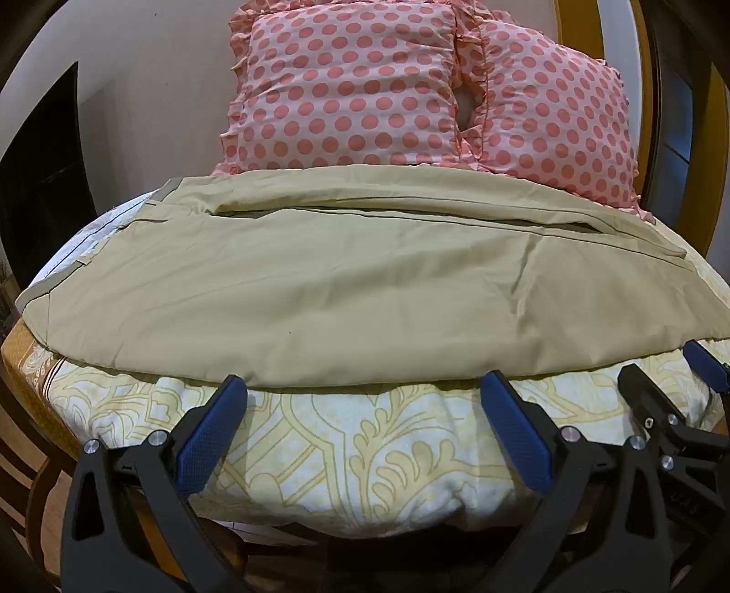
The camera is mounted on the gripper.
Operator: Where along the depth axis is pixel (352, 116), counting from the camera? No need to be exact.
Robot: 16 inches.
Operator: distance from camera to pixel (268, 493)? No need to be exact.
Robot: 3 inches.
Operator: What's the depth to pixel (149, 392)? No need to be exact.
Robot: 4 inches.
Operator: Checking: how far is pixel (404, 385) from my camera right now? No need to be exact.
Robot: 4 inches.
Operator: Work out how far pixel (533, 391) is from the camera's viewpoint. No need to be exact.
Robot: 4 inches.
Operator: Which is more close to camera, pixel (525, 278) or pixel (518, 407)?
Robot: Pixel (518, 407).
